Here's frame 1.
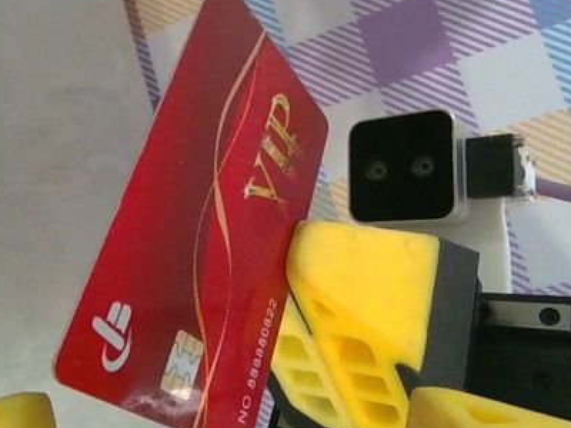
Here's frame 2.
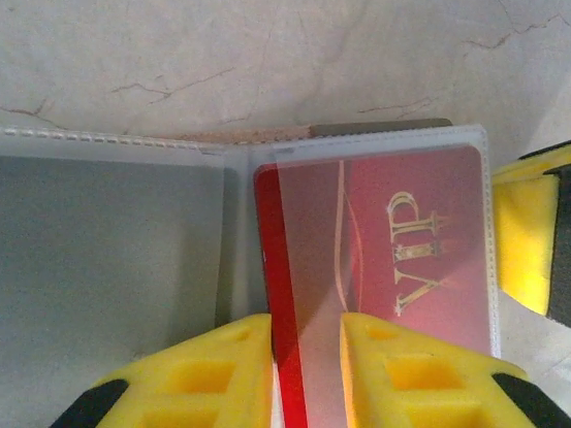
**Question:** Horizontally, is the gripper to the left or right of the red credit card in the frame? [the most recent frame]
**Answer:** left

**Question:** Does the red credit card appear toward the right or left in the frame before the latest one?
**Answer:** left

